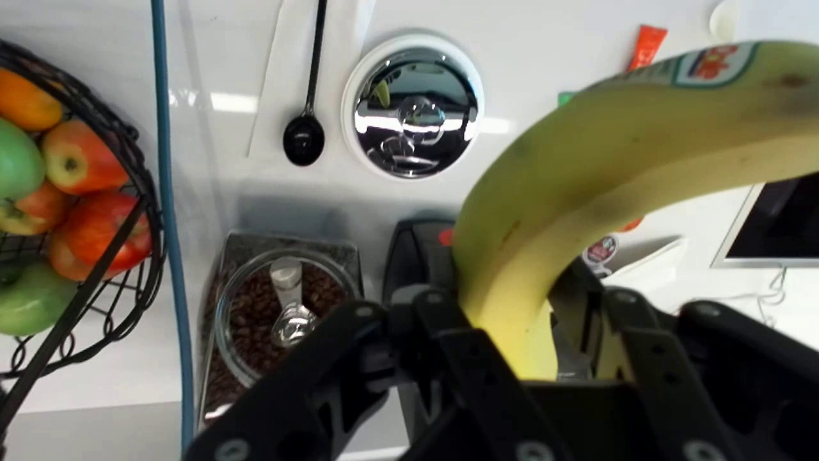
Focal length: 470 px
> Which way across the photo must the shiny round lid near <419, 98> be dragged so that it reaches the banana near <695, 127>? Answer right or left.
right
> Is the shiny round lid near <419, 98> too big across to fit between gripper fingers set to 3 inches?
yes
